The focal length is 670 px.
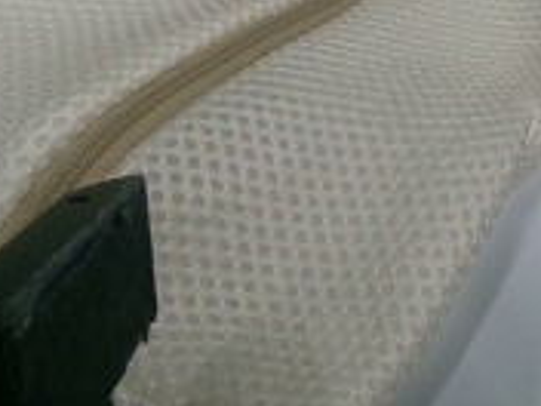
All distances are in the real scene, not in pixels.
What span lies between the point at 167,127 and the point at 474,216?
2.99 inches

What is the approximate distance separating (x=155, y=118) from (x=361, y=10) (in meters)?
0.074

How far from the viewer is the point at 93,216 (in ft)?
0.278

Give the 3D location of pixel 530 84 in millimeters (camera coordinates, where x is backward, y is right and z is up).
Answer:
(-182, 74, 34)

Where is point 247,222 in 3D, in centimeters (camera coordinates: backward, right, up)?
(-15.1, -0.5, -0.4)

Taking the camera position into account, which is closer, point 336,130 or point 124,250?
point 124,250

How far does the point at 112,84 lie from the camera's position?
0.547 ft

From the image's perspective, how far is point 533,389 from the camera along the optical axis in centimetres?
13.6

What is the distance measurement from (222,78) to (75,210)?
9.4 cm

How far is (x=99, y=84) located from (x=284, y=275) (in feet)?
0.216

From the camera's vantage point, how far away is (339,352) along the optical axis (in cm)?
13.8

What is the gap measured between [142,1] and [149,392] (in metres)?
0.120

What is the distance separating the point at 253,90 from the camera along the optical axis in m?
0.170

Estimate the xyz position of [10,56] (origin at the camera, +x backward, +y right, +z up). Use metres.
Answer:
(-0.180, -0.066, 0.038)

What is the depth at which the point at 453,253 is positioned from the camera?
14.9 cm

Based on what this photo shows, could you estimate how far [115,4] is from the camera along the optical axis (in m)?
0.193

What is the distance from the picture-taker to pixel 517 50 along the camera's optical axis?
0.620 ft

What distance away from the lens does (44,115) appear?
15.8 cm

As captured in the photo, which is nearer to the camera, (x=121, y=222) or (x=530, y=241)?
(x=121, y=222)

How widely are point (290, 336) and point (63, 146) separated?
0.213 feet
